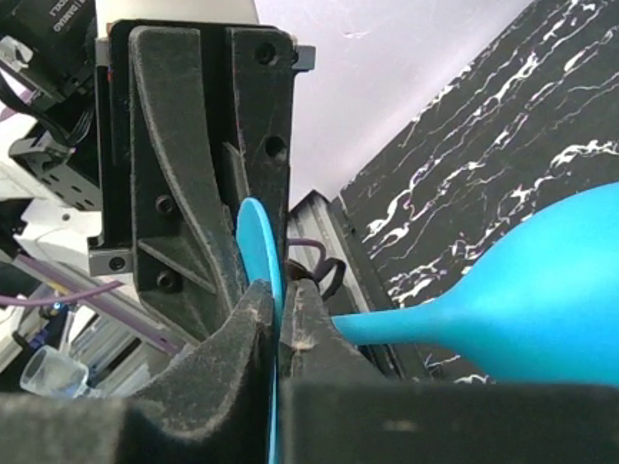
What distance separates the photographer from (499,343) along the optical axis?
0.557 feet

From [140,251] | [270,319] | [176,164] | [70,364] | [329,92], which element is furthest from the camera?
[70,364]

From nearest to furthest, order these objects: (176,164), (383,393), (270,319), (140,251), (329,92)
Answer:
1. (383,393)
2. (270,319)
3. (176,164)
4. (140,251)
5. (329,92)

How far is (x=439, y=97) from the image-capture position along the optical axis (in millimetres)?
745

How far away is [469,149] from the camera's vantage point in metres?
0.643

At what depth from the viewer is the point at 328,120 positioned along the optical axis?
0.779 metres

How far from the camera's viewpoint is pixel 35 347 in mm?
1248

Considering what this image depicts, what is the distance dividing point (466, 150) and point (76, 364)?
688mm

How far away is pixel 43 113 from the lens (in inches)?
12.57

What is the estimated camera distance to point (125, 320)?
821mm

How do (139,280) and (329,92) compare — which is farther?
(329,92)

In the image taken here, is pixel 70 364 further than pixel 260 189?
Yes

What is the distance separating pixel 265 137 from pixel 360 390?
17.9 centimetres

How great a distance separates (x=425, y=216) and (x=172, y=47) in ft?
1.533

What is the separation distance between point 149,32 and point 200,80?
0.022 m

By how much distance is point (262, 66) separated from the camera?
0.208m

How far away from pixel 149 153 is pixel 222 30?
0.160 ft

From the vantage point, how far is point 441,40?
2.463 ft

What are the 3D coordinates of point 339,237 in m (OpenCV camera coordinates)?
(0.035, 0.006, 0.726)

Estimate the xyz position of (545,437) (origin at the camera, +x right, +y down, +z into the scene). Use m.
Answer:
(0.012, 0.011, 0.032)

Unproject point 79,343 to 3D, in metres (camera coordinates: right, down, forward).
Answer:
(-0.402, 0.194, 1.087)

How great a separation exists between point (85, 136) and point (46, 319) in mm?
1035

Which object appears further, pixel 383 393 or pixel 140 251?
pixel 140 251
